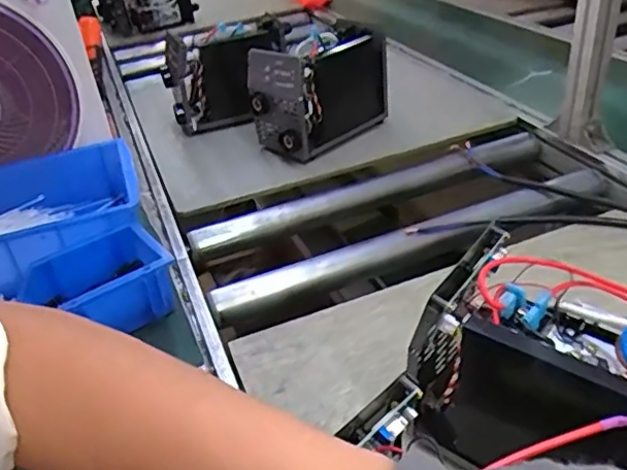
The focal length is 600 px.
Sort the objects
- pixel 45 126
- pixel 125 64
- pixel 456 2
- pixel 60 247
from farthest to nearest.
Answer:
pixel 456 2
pixel 125 64
pixel 45 126
pixel 60 247

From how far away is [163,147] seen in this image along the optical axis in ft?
3.641

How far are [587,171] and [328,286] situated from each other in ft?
1.406

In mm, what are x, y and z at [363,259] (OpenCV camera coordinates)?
(65, 31, 774)

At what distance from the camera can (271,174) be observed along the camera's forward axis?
96.3cm

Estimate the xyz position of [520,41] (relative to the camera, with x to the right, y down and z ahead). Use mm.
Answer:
(539, -504, 1560)

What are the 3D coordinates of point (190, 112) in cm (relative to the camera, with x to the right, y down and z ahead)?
(-22.6, -22.4, 109.6)

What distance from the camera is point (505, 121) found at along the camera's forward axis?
1.025 metres

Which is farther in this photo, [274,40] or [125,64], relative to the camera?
[125,64]

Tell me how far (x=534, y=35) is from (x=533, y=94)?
43.4 centimetres

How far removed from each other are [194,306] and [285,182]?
1.084 feet

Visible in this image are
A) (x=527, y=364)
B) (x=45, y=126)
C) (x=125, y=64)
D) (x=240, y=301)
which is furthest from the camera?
(x=125, y=64)

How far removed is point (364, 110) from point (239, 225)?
1.055 feet

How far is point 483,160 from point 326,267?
1.176 feet

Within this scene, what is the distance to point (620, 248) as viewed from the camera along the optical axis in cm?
70.9

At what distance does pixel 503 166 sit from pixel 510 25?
0.752m

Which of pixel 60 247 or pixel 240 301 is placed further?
pixel 240 301

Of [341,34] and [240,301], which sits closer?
[240,301]

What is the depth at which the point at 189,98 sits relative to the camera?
1.105 metres

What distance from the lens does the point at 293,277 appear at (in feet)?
2.459

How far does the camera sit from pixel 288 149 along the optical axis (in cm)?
94.9

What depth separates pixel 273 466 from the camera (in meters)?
0.246

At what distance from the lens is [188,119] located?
110.0 cm
